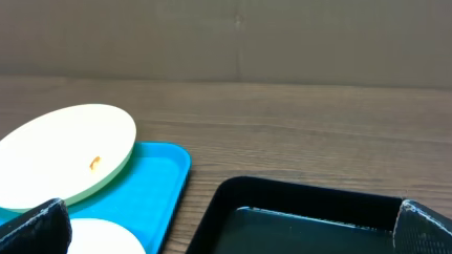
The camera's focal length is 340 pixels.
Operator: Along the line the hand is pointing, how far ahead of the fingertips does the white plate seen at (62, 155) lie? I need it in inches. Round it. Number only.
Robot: 12
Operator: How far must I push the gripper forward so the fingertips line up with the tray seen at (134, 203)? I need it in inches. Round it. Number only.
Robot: 8
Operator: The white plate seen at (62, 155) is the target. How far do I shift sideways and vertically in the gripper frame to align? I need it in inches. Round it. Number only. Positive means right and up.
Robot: -9, -7
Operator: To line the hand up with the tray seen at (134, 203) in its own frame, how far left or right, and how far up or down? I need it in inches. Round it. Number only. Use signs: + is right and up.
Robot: -4, -8
